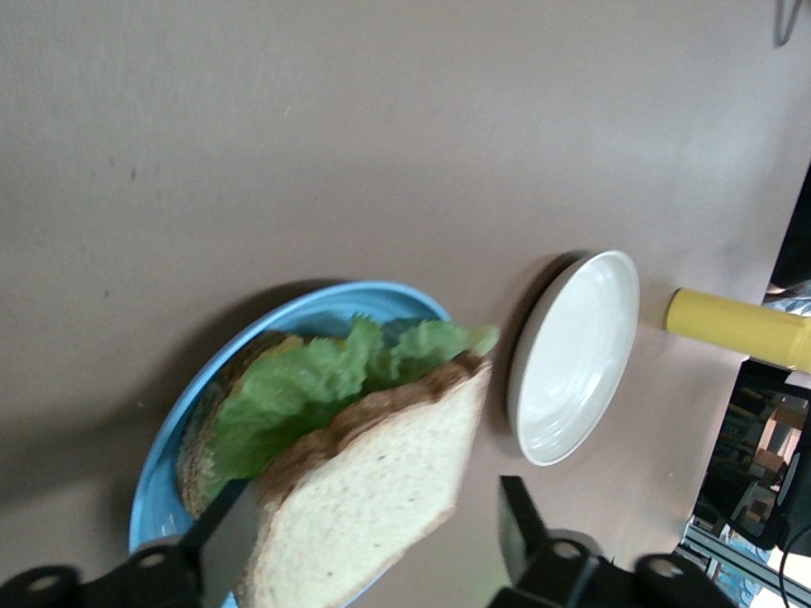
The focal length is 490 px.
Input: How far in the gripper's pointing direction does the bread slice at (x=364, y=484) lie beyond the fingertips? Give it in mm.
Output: The approach-axis offset between the TCP and the bread slice at (x=364, y=484) is 28 mm.
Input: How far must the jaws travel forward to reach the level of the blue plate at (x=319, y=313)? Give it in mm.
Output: The approach depth from the fingertips to the blue plate is about 80 mm.
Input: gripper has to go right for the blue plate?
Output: no
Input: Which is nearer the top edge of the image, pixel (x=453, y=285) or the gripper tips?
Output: Pixel (x=453, y=285) is closer to the top edge than the gripper tips.
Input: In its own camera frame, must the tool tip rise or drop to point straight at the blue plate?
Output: Going by the hand-eye camera, the hand must shift toward the blue plate up.
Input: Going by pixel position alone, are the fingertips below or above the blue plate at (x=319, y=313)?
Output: The fingertips appear below the blue plate at (x=319, y=313) in the frame.
